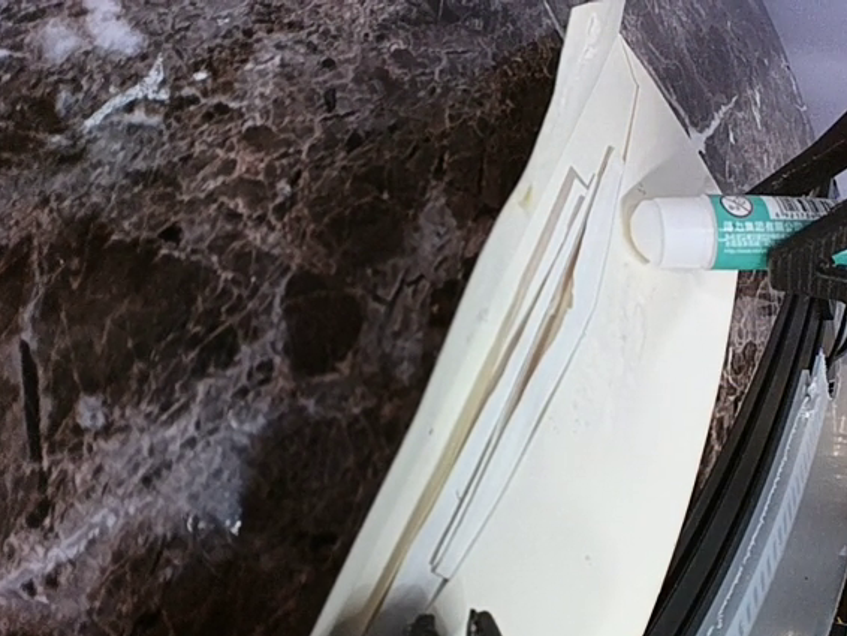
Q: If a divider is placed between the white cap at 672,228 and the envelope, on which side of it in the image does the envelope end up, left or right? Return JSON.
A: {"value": "left"}
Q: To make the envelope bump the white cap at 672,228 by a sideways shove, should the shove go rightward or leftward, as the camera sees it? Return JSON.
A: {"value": "rightward"}
